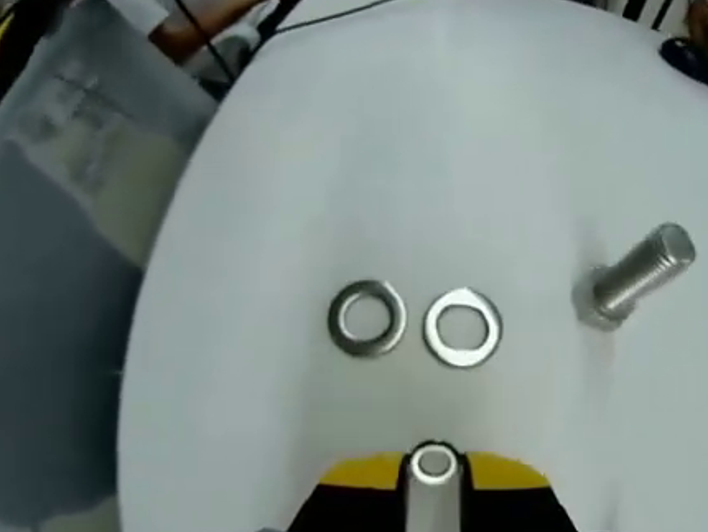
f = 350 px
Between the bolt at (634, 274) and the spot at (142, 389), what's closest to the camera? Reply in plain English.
I'd say the bolt at (634, 274).
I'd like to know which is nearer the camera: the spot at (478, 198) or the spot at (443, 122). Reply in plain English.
Closer: the spot at (478, 198)
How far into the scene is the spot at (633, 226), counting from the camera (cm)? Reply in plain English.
Close to 14.8 centimeters.
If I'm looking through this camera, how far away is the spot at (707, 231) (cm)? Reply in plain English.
Roughly 13.6 centimeters from the viewpoint.
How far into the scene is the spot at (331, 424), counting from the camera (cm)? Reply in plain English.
It's roughly 13.9 centimeters from the lens.
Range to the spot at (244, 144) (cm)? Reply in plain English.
I'd estimate 21.9 centimeters.
